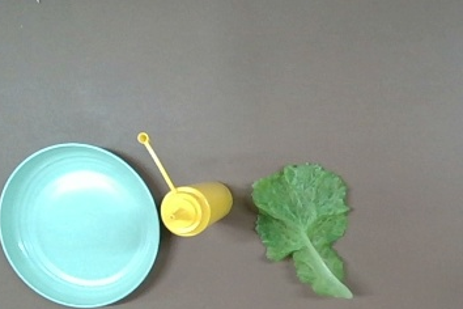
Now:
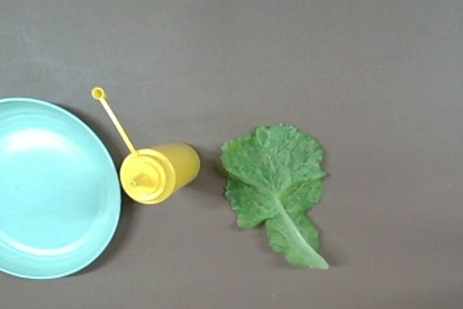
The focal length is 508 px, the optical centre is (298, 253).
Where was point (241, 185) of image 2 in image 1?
[270, 219]
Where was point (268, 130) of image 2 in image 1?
[295, 168]
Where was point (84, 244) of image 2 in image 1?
[125, 275]
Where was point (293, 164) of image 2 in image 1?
[318, 200]
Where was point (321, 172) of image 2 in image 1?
[344, 207]
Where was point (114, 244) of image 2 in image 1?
[153, 274]
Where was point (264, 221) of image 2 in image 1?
[292, 253]
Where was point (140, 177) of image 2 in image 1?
[179, 212]
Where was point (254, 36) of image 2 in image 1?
[282, 84]
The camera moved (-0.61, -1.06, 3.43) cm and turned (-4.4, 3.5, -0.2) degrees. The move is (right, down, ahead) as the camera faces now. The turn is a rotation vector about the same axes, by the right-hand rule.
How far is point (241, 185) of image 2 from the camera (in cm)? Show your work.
In image 1: (270, 219)
Lens distortion: small
With the camera's turn undone = (270, 219) rotated by (4.4, -3.5, 0.2) degrees = (239, 179)
Shift in y = 179 - 185 = -6 px, too small to triangulate
Estimated depth ≈ 57.3 cm
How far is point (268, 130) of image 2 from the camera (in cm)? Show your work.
In image 1: (295, 168)
Lens distortion: small
With the camera's turn undone = (295, 168) rotated by (4.4, -3.5, 0.2) degrees = (264, 127)
Shift in x = 264 - 268 = -4 px, too small to triangulate
Estimated depth ≈ 55.8 cm
